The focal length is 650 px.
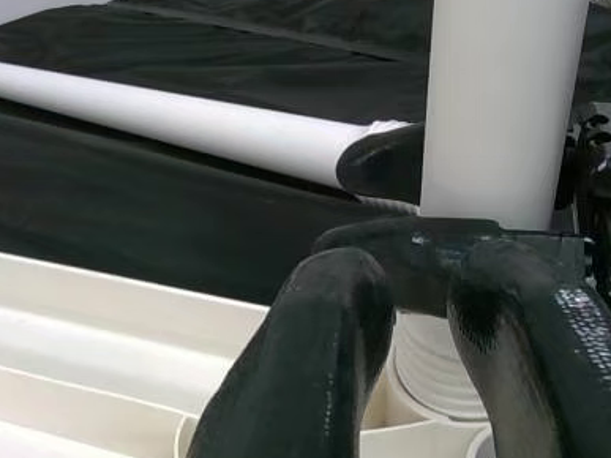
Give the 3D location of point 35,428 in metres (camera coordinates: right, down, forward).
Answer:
(-0.101, 0.075, 0.248)

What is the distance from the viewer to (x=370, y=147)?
0.203 metres

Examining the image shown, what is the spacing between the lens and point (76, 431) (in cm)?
23.9

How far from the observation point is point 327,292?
7.7cm

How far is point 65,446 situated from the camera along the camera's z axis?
0.239 m

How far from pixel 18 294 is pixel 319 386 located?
0.889 ft

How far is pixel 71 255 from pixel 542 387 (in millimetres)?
337

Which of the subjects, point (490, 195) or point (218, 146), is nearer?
point (490, 195)

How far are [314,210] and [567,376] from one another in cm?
31.0

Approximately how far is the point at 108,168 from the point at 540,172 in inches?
12.94

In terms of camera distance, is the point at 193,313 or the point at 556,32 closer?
the point at 556,32

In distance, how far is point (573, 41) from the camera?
14.6 cm

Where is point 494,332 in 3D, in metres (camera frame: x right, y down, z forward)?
(0.024, 0.013, 0.077)

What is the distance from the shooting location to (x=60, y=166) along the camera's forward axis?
43.4 centimetres

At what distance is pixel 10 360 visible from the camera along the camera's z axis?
281mm

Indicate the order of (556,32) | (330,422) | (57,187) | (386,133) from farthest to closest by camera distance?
(57,187)
(386,133)
(556,32)
(330,422)

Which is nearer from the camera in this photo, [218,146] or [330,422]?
[330,422]

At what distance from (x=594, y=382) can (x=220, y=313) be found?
0.228 metres

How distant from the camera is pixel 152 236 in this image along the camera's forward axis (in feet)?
1.217

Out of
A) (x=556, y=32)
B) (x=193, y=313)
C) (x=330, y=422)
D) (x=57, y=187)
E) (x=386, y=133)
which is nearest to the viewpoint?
(x=330, y=422)

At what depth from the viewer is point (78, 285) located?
294 mm

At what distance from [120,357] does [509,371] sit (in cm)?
23.2

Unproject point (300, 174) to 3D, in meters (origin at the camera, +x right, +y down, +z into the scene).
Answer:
(-0.002, -0.033, 0.393)
